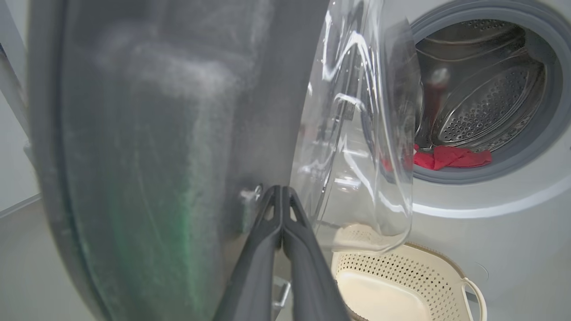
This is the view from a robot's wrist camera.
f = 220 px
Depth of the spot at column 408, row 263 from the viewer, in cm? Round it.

55 centimeters

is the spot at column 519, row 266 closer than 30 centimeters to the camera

no

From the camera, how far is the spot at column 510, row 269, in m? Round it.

0.47 meters

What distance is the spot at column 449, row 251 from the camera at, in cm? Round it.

52 centimeters

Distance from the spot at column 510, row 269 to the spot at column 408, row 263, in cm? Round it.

21 centimeters

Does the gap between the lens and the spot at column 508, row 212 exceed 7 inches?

yes

